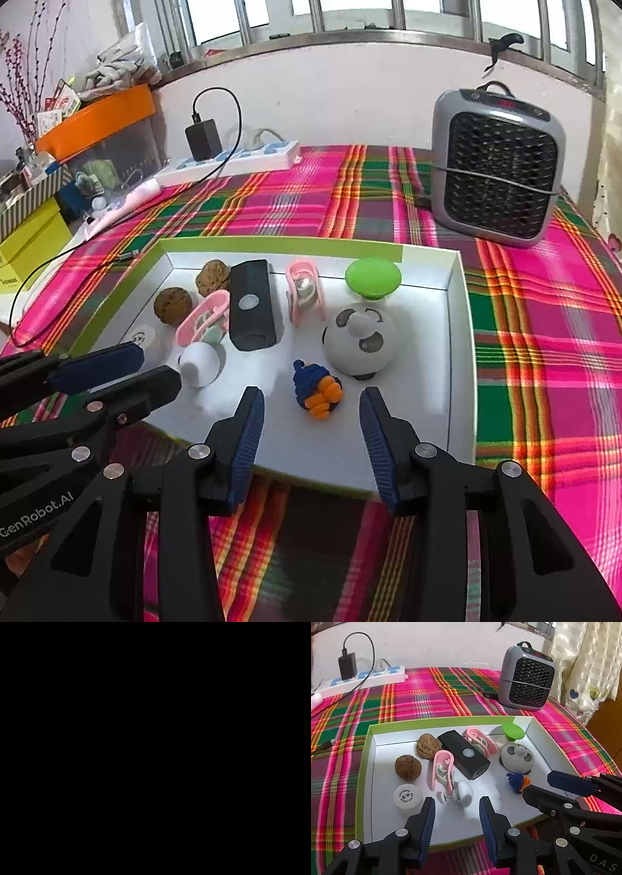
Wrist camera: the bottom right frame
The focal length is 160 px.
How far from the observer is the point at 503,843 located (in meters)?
0.070

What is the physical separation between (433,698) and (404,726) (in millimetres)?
135

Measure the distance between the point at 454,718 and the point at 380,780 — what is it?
116 millimetres

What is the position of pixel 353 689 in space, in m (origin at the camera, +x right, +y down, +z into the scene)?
(-0.255, -0.140, 0.285)

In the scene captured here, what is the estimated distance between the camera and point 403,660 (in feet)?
1.469

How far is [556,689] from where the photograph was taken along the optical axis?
640 millimetres

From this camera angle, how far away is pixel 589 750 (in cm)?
28.1

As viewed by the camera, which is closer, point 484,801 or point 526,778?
point 484,801

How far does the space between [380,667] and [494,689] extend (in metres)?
0.299

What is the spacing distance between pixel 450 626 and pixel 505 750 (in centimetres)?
46.8

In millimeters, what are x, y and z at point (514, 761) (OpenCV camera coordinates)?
(59, 15, 191)

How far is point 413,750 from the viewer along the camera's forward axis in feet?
0.641

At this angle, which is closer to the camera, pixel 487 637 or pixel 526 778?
pixel 526 778

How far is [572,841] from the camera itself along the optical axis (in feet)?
0.208

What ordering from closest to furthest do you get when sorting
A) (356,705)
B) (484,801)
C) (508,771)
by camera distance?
1. (484,801)
2. (508,771)
3. (356,705)

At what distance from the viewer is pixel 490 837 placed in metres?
0.076

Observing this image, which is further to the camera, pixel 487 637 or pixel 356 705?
pixel 487 637

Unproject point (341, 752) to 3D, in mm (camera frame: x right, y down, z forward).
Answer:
(-170, 2, 173)

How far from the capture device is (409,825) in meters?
0.080

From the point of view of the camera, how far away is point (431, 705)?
11.03 inches

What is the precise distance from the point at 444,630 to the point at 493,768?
0.481 meters

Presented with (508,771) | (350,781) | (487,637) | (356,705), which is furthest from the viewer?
(487,637)

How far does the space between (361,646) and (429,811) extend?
1.782 feet
